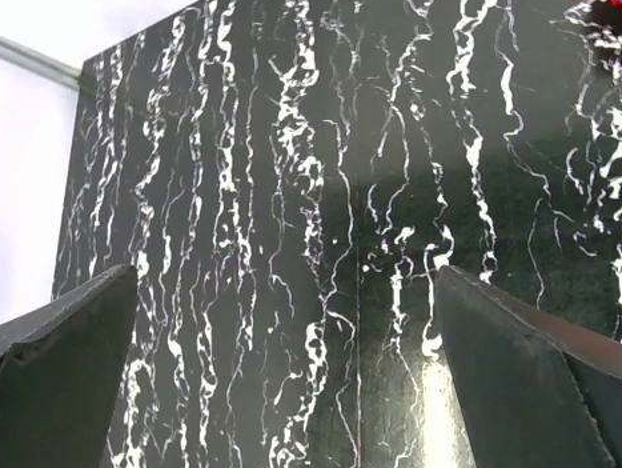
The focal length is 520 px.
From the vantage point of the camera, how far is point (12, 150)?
0.888 meters

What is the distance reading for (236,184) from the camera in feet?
2.181

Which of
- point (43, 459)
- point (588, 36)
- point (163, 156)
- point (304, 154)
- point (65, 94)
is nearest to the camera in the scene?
point (43, 459)

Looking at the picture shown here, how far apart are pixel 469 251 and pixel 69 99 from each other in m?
0.844

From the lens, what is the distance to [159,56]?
0.820 metres

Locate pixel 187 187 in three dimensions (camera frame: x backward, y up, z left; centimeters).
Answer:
(-71.9, 6.5, 17.3)

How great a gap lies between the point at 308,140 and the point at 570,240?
302 mm

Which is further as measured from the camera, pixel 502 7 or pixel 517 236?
pixel 502 7

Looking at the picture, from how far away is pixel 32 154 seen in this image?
91.7cm

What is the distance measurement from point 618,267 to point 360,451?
27.9cm

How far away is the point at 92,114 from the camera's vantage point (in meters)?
0.903

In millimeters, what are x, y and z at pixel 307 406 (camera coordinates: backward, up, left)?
(-547, -177, 5)

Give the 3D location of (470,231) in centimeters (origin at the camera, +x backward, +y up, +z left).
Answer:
(-48.3, 0.3, -14.6)

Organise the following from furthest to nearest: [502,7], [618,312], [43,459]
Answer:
[502,7] → [618,312] → [43,459]

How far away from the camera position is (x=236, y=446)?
58.8 cm

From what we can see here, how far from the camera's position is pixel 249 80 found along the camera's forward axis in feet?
2.260

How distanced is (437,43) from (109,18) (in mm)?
572

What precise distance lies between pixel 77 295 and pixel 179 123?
678mm

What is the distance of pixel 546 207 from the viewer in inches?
17.72

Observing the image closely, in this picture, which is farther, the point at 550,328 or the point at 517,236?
the point at 517,236

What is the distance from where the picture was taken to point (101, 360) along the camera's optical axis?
0.122 meters

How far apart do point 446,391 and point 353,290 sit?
132 mm

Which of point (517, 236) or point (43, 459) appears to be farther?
point (517, 236)
